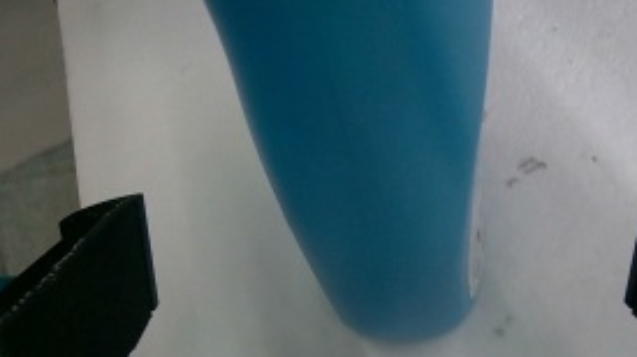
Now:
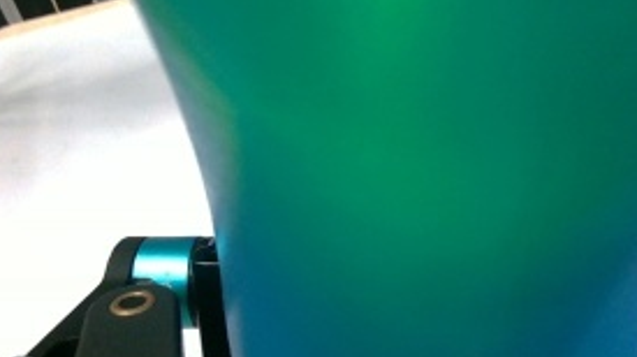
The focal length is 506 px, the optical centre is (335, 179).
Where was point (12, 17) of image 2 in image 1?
out of view
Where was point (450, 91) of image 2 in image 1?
out of view
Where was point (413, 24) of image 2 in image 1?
out of view
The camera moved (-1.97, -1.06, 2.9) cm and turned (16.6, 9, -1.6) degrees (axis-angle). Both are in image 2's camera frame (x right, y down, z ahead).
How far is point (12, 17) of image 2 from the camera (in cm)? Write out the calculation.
Same point in image 1: out of view, so can't triangulate
Depth by eye: about 177.7 cm
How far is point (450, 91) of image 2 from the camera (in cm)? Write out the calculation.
Same point in image 1: out of view, so can't triangulate
Depth by eye: about 4.2 cm
